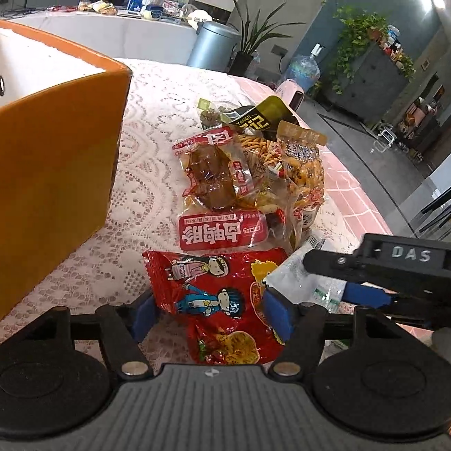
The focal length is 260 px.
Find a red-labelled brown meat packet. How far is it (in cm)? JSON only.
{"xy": [210, 173], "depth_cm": 23.8}
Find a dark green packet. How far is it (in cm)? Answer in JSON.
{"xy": [258, 118], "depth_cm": 22.9}
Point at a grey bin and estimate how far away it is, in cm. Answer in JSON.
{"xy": [214, 44], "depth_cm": 121.2}
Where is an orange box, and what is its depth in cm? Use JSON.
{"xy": [20, 180], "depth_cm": 8.0}
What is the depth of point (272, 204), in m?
0.223
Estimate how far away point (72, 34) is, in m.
0.965
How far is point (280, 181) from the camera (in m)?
0.217
